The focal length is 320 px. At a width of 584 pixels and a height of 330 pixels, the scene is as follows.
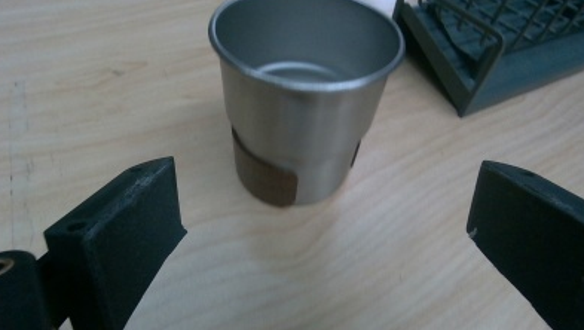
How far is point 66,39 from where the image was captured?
0.850ft

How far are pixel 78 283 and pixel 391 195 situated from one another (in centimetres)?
15.7

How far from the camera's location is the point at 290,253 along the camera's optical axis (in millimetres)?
160

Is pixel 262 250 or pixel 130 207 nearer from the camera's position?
pixel 130 207

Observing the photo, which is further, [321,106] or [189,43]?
[189,43]

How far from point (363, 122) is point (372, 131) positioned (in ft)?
0.280

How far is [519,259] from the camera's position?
0.254 feet

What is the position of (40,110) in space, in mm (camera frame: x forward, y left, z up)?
(207, 162, 35)

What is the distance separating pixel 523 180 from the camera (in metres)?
0.077

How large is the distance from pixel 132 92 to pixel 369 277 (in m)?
0.193

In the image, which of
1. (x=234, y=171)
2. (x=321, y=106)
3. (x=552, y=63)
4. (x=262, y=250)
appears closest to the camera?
(x=321, y=106)

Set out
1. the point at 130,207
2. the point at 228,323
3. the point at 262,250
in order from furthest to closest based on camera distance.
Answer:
the point at 262,250 > the point at 228,323 > the point at 130,207

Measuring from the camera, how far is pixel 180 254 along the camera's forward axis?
0.512 ft

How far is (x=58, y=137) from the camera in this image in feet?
0.638

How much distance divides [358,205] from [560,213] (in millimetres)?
114

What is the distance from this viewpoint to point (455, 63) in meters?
0.226

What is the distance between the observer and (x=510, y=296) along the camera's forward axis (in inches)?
5.96

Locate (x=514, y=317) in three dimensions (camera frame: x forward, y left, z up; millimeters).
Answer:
(146, -102, -70)

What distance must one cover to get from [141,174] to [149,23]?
0.832ft

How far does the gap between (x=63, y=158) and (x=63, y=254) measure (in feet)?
0.512

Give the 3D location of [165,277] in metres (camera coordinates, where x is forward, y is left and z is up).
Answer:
(0.149, 0.058, -0.052)

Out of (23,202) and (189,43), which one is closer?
(23,202)

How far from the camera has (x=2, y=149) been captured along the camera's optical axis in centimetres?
18.6
